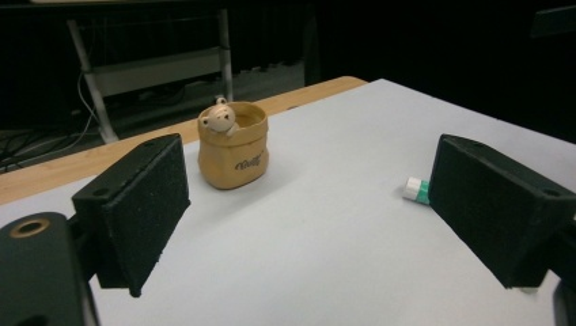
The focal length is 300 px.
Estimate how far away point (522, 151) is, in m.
0.45
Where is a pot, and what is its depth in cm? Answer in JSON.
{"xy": [232, 147], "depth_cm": 31.6}
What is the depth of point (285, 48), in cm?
260.2
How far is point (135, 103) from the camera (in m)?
1.93
